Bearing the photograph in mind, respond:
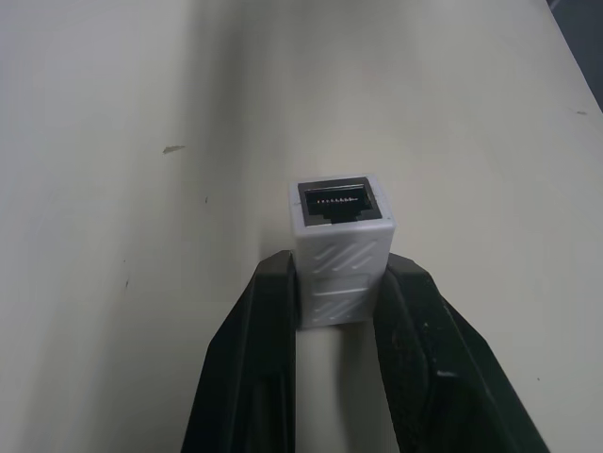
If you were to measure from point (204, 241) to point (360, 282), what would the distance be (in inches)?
2.01

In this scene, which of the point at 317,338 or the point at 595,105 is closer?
the point at 317,338

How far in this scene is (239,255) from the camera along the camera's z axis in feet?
0.357

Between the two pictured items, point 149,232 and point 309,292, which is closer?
point 309,292

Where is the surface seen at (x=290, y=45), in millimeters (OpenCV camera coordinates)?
(-5, -80, 162)

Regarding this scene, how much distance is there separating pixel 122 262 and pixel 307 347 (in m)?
0.058

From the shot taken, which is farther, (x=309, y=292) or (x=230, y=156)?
(x=230, y=156)

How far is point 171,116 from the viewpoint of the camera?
0.137 metres

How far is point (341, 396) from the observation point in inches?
3.44

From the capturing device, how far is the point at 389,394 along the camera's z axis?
0.242 feet

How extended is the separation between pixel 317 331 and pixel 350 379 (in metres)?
0.014

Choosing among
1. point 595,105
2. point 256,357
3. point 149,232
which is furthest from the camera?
point 595,105

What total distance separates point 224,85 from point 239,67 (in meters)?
0.012

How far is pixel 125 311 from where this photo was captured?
0.099m

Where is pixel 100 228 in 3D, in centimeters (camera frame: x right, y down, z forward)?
(-6.0, 0.0, 11.1)

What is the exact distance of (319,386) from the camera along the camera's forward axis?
8.8cm

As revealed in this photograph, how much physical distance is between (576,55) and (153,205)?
199 mm

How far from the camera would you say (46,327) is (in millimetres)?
95

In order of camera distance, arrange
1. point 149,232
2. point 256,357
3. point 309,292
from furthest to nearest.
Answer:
point 149,232 > point 309,292 > point 256,357

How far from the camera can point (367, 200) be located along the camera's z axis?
0.080 metres

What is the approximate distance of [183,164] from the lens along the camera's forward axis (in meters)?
0.126

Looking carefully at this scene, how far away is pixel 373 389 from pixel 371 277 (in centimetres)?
2.9

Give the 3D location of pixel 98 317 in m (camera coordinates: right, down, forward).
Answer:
(-0.054, 0.024, 0.098)
